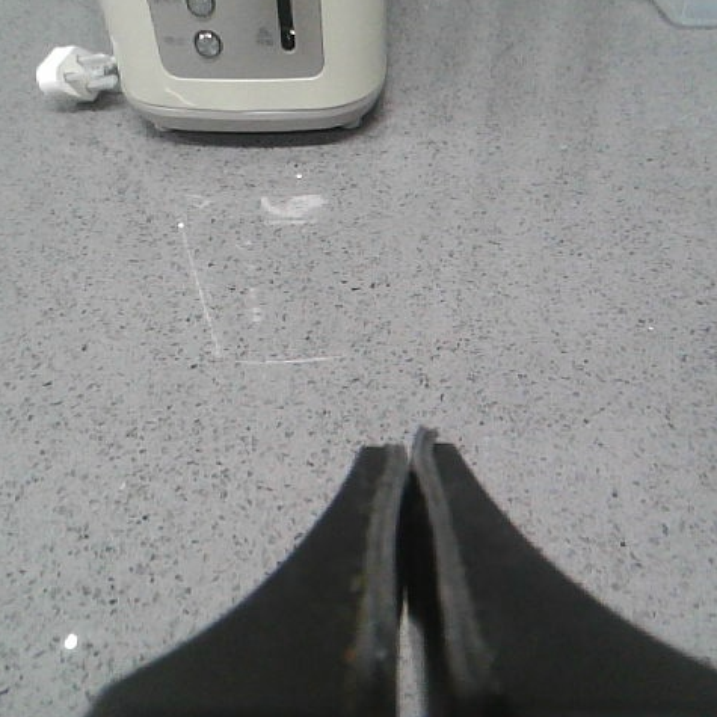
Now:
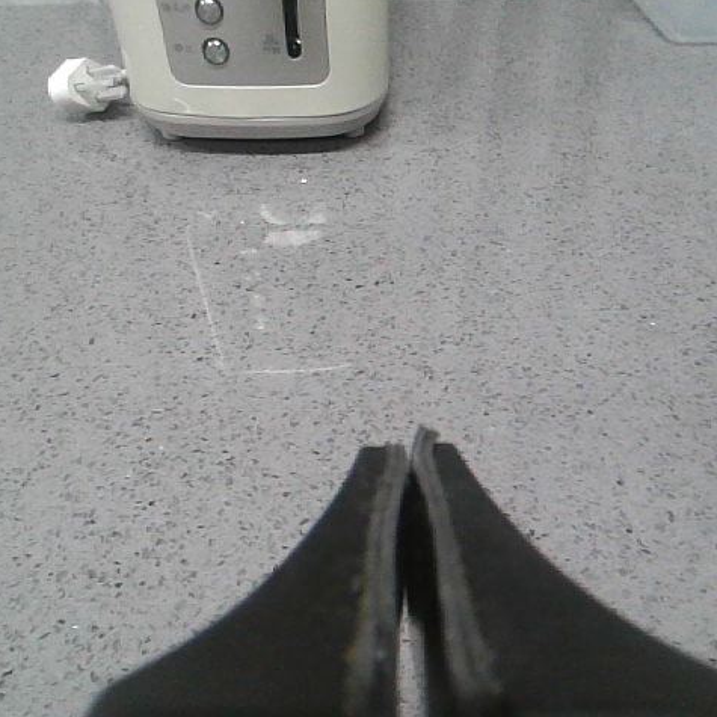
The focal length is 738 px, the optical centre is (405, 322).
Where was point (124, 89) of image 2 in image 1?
[115, 78]
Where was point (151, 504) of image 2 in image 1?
[145, 519]
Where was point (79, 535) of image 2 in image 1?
[73, 550]
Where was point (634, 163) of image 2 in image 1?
[635, 156]
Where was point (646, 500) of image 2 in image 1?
[641, 512]
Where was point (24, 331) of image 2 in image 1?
[17, 336]
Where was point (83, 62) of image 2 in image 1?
[73, 50]
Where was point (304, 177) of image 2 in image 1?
[299, 172]
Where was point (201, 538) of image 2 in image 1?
[195, 553]
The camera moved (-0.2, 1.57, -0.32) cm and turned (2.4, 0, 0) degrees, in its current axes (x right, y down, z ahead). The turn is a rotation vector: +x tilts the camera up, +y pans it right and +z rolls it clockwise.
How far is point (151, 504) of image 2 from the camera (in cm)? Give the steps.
Same point in image 1: (145, 519)
Lens distortion: small
With the camera's turn undone = (145, 519) rotated by (-2.4, 0, 0) degrees = (142, 553)
Disparity in y = 553 - 504 = 49 px
Pixels from centre = 553 - 322 = 231 px
Depth = (focal length * move down - pixels from centre * move ahead) / disparity = (738 * 1.57 - 231 * (-0.32)) / 49 = (1158.66 - (-73.92)) / 49 = 1232.58 / 49 = 25.2 cm
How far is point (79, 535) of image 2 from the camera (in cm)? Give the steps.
Same point in image 1: (73, 550)
Lens distortion: small
With the camera's turn undone = (73, 550) rotated by (-2.4, 0, 0) degrees = (68, 584)
Disparity in y = 584 - 535 = 49 px
Pixels from centre = 584 - 322 = 262 px
Depth = (focal length * move down - pixels from centre * move ahead) / disparity = (738 * 1.57 - 262 * (-0.32)) / 49 = (1158.66 - (-83.84)) / 49 = 1242.5 / 49 = 25.4 cm
